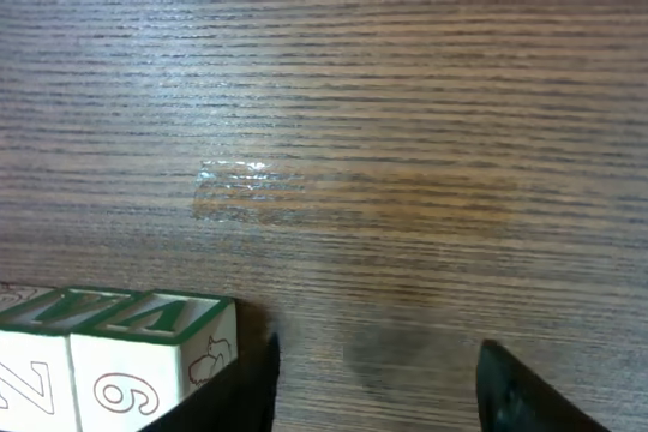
fingertips to the cube seen at x=154, y=349 - Left by 53 mm, up by 4 mm and back by 2 mm
